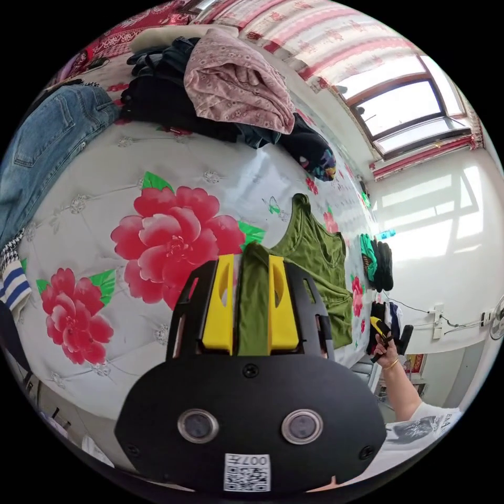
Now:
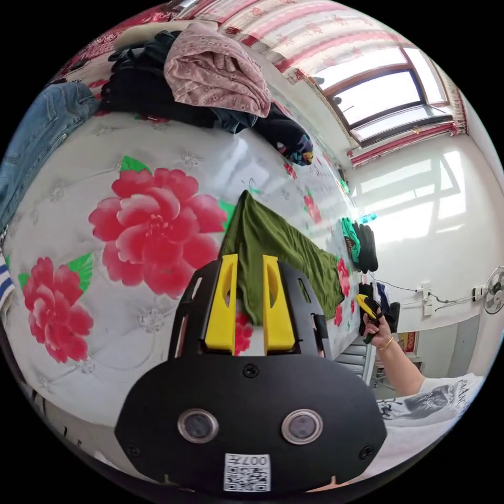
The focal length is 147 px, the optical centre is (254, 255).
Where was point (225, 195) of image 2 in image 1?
[245, 215]
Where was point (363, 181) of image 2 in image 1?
[384, 195]
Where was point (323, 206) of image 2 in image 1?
[342, 220]
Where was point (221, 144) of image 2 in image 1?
[244, 159]
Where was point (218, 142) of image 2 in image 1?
[240, 157]
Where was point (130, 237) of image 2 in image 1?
[152, 257]
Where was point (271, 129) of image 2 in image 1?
[295, 143]
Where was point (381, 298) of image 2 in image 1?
[393, 319]
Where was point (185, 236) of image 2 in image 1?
[204, 257]
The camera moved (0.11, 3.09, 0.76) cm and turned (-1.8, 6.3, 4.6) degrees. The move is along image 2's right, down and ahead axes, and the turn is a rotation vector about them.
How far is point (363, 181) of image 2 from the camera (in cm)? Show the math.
Same point in image 1: (384, 195)
Lens distortion: too large to triangulate
Depth ≈ 142.0 cm
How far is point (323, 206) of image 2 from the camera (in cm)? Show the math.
Same point in image 1: (342, 220)
Lens distortion: too large to triangulate
Depth ≈ 64.5 cm
